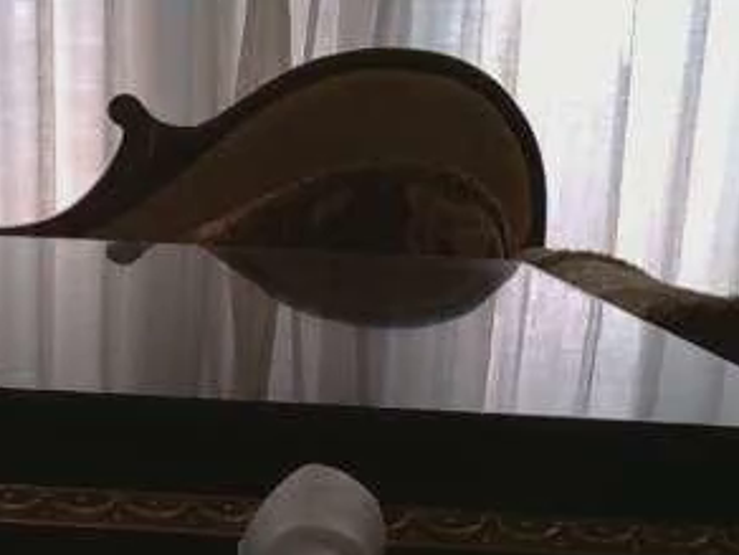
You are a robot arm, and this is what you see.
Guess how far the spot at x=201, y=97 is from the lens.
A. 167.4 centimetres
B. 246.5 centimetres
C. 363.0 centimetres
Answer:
B. 246.5 centimetres
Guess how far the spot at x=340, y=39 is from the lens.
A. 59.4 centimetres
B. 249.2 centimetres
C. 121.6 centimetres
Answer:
B. 249.2 centimetres
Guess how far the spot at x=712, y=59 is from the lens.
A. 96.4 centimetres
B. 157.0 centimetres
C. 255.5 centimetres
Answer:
C. 255.5 centimetres
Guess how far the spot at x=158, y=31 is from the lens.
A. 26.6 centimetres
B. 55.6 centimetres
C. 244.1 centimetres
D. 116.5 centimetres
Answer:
C. 244.1 centimetres
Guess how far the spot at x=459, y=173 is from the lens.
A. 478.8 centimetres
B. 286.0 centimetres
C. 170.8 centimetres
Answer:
C. 170.8 centimetres
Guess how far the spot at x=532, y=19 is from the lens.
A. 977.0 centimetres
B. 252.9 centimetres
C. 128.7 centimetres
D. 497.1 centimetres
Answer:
B. 252.9 centimetres
